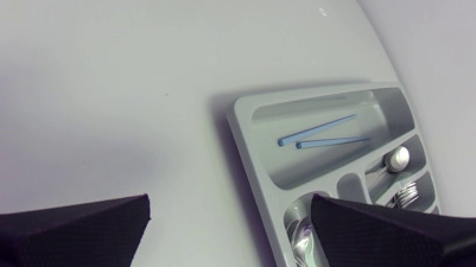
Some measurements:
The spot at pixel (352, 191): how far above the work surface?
~34 millimeters
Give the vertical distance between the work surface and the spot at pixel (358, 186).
~42 millimeters
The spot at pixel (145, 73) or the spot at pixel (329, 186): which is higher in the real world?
the spot at pixel (329, 186)
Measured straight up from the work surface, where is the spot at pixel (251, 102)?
~33 millimeters
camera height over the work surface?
~187 millimeters
